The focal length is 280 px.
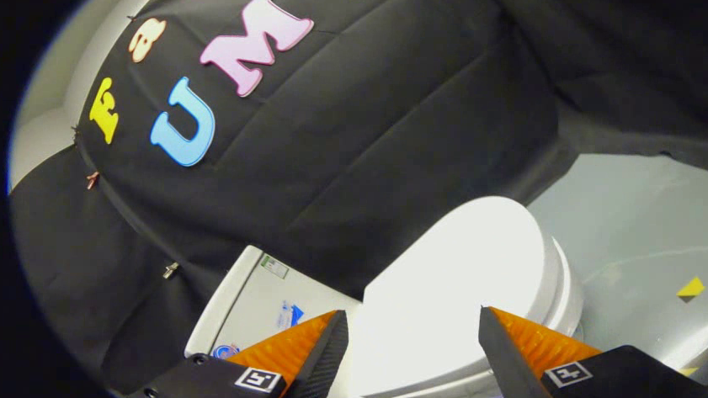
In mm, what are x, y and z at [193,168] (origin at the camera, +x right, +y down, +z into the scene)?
(-623, -125, 920)

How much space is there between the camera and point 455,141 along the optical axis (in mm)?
840

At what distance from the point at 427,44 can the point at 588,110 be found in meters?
0.654

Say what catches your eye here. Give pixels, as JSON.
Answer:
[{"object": "pale grey floor", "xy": [651, 236]}]

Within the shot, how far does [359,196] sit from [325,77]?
0.456 meters

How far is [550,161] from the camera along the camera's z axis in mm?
836

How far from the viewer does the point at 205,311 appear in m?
0.390

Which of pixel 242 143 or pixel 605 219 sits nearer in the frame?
pixel 605 219

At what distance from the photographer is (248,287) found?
0.495 metres

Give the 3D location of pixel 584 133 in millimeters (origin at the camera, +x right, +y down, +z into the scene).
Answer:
(848, -293, 741)

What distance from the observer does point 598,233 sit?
1.706 ft

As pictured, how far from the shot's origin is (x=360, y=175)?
35.26 inches

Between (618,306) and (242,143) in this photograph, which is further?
(242,143)

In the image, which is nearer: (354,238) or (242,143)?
(242,143)

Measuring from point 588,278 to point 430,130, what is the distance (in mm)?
686

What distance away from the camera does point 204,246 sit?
1055 mm

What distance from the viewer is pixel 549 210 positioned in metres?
0.745

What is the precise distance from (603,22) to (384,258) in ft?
3.916
